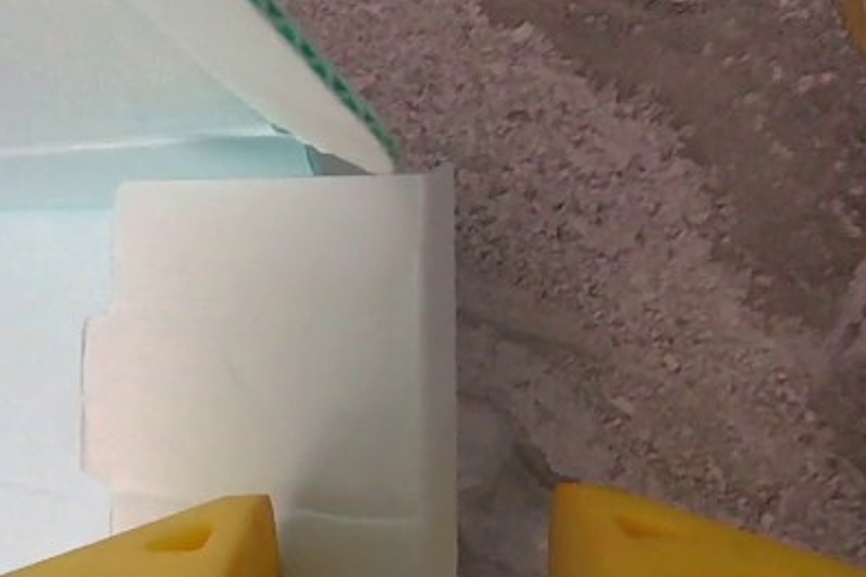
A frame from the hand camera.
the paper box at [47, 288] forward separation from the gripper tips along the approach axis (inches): 2.6
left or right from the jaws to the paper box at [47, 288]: left
